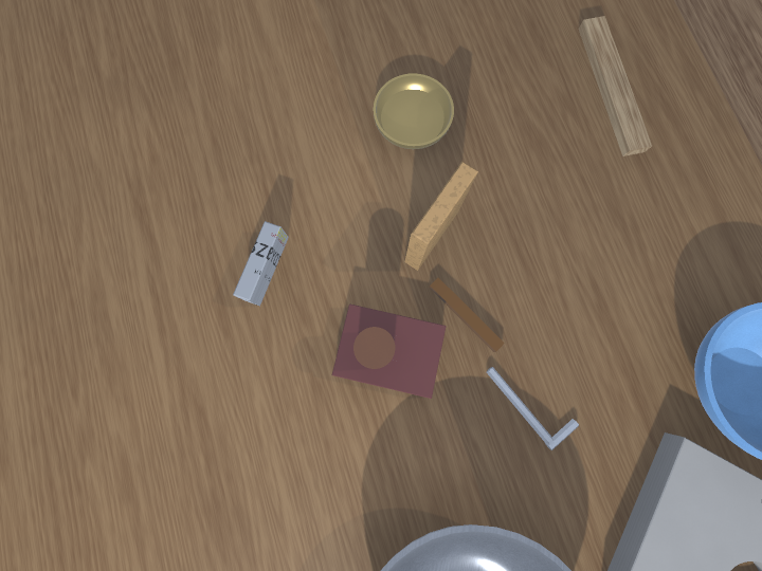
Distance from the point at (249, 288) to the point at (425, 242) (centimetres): 11.8 centimeters
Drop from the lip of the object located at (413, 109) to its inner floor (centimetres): 1.0 centimeters
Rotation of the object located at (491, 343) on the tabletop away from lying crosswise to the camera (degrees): 46°
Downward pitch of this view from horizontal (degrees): 79°
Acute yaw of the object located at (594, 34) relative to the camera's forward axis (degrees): 11°
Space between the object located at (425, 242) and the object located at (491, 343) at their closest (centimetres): 1.4 centimeters
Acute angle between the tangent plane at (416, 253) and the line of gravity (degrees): 0°
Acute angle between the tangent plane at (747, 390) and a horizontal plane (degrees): 0°
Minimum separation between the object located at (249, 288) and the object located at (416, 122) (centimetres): 10.0 centimeters
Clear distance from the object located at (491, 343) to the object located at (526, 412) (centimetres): 1.0 centimeters
